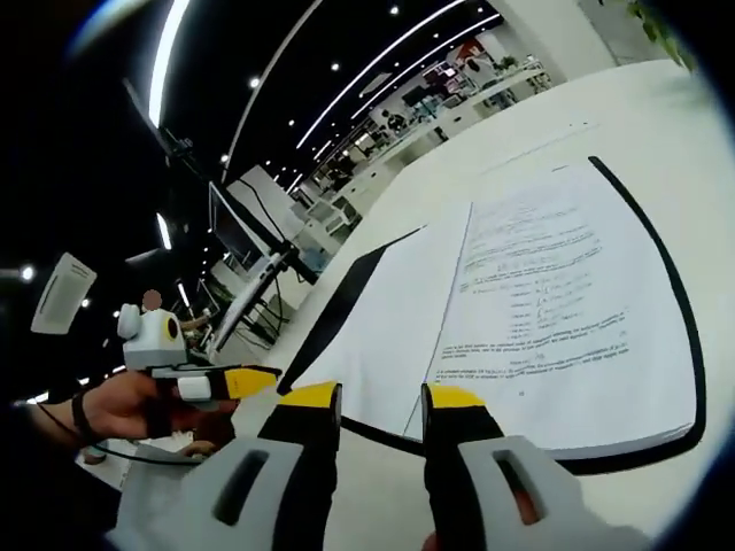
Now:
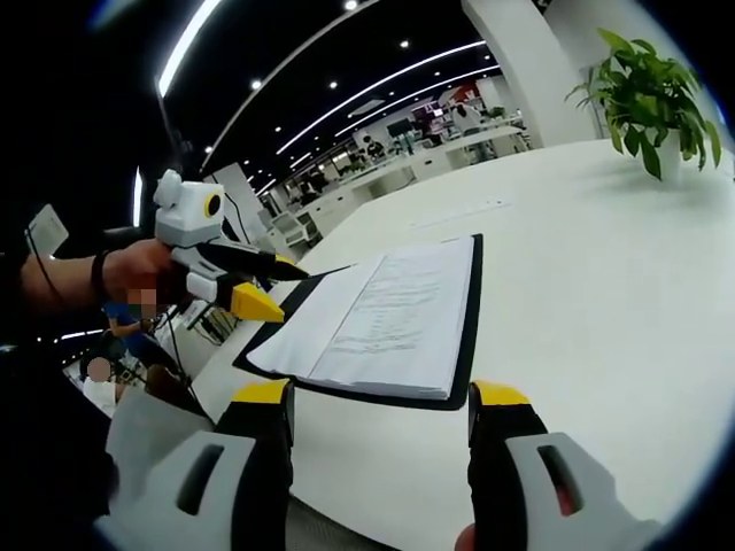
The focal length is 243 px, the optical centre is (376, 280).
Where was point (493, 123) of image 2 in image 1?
[507, 73]
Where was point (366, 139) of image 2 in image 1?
[385, 114]
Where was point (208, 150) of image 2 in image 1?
[224, 159]
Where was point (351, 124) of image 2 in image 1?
[365, 103]
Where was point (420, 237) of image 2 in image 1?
[507, 175]
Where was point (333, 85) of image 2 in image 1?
[335, 67]
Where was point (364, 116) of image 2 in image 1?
[376, 92]
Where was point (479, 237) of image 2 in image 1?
[595, 159]
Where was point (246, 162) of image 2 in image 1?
[267, 163]
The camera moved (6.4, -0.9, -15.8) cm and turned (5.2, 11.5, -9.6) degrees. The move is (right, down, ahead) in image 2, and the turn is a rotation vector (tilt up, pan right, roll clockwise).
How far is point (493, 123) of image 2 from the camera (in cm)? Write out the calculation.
Match in image 1: (507, 73)
Lens distortion: too large to triangulate
Depth ≈ 364.9 cm
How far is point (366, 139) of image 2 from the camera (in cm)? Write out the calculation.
Match in image 1: (385, 114)
Lens distortion: too large to triangulate
Depth ≈ 540.6 cm
